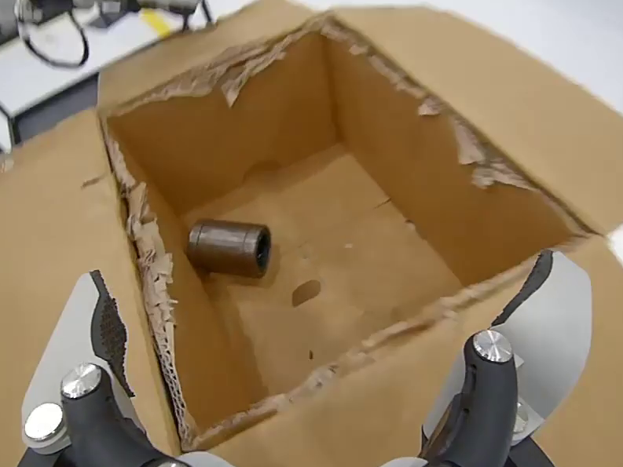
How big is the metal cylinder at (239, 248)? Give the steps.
Physical span ~ 7.9 cm
Edge pixels: (188, 242), (269, 252)
Span in the image = sqrt((269 - 188)**2 + (252 - 242)**2) = 82 px
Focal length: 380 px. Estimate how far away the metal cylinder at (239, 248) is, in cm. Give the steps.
Distance from the camera = focal length * physical span / span in the image = 380 * 7.9 / 82 = 36.6 cm
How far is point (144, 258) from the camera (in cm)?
23.8
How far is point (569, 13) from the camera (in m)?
1.66
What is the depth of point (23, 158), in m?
0.31
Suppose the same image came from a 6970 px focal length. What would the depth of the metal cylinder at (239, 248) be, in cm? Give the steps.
Distance from the camera = focal length * physical span / span in the image = 6970 * 7.9 / 82 = 671.5 cm
